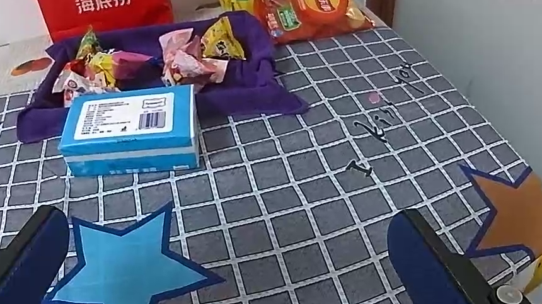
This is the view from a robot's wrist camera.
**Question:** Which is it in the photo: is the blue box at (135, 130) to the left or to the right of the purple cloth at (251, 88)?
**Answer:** Left

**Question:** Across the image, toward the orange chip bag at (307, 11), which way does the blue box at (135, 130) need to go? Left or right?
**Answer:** Right

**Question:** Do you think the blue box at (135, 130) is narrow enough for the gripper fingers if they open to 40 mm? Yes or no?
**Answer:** No

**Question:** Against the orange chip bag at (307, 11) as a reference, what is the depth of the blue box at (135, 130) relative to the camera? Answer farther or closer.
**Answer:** Closer

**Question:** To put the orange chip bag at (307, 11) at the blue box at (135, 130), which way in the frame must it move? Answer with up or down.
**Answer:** Down

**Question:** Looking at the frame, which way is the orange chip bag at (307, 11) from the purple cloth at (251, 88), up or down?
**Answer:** Up

